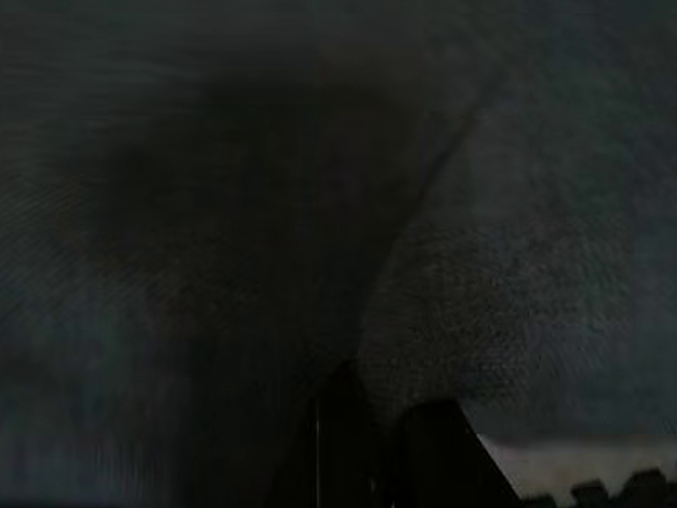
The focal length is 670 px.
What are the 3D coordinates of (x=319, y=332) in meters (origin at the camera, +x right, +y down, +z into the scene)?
(-0.003, 0.011, 0.092)

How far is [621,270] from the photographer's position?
9.4cm

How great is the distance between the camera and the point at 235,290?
0.09 m

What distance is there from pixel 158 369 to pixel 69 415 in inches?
0.54

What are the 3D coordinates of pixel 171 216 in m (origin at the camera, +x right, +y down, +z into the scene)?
(-0.023, -0.005, 0.093)

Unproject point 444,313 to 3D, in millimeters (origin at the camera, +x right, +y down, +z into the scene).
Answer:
(14, 8, 88)

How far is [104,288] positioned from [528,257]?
0.190ft

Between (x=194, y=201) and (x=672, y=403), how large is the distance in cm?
8.2

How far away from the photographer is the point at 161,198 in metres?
0.09

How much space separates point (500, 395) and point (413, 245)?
0.02 metres

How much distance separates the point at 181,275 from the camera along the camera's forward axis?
3.63 inches

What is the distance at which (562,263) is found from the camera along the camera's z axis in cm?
9.2

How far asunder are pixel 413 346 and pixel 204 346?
2.9 cm

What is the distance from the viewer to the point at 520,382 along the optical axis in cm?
9.5

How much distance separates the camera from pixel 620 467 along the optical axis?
0.365ft

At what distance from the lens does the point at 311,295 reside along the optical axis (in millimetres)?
93

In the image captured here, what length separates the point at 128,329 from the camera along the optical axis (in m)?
0.09
